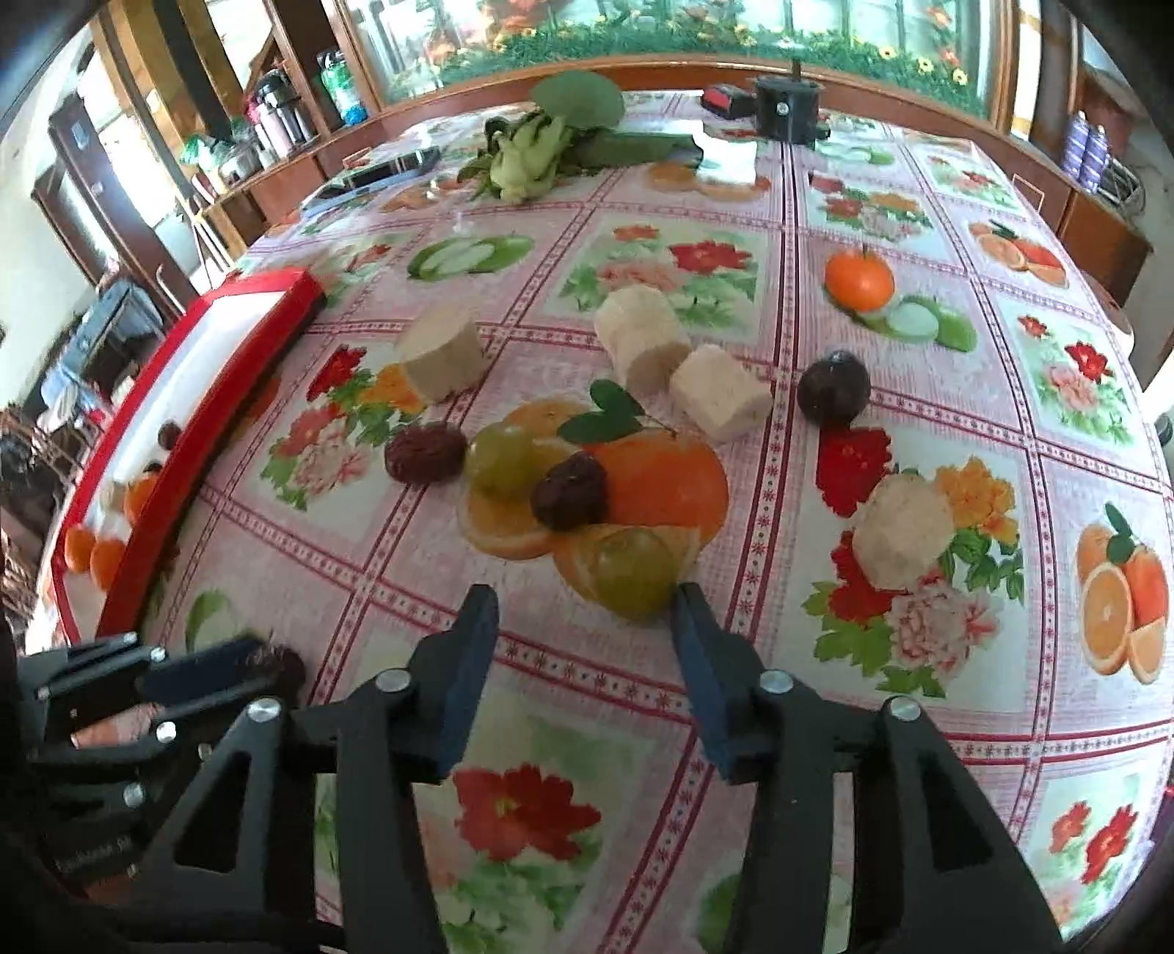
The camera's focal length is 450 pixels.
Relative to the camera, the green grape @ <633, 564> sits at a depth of 12 centimetres.
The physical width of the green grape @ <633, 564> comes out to 2 centimetres.
